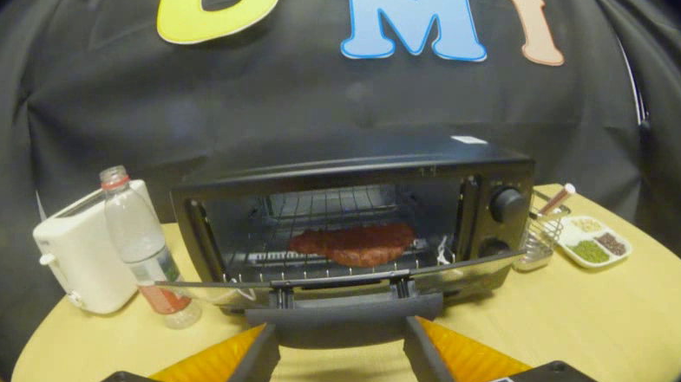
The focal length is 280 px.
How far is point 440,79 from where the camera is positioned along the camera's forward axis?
57.2 centimetres

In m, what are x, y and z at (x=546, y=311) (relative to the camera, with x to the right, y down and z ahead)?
(0.238, 0.151, 0.222)

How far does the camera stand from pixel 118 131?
1.668ft

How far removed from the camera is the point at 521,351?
7.17 inches

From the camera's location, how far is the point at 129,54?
1.447 feet

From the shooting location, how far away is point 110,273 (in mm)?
288

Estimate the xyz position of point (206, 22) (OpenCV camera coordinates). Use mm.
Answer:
(-293, -434, 457)

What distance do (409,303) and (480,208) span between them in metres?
0.126

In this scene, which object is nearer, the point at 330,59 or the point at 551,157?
the point at 330,59

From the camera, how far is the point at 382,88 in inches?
22.60

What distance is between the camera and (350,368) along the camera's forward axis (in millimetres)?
204

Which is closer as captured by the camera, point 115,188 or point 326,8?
point 115,188

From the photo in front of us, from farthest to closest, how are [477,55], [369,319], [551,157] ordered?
[551,157]
[477,55]
[369,319]

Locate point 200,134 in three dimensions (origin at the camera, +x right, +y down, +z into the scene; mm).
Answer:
(-315, -150, 563)

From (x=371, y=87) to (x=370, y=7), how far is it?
229 mm

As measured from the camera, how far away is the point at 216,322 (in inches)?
10.74

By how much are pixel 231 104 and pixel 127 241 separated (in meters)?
0.435

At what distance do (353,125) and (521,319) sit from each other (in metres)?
0.524

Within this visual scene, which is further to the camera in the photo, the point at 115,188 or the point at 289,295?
the point at 115,188

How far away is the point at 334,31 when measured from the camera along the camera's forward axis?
0.513 m

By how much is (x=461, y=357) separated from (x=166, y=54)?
2.395ft

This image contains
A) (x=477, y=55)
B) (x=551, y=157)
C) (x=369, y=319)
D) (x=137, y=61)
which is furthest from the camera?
(x=551, y=157)

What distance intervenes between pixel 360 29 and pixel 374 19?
4.6 centimetres
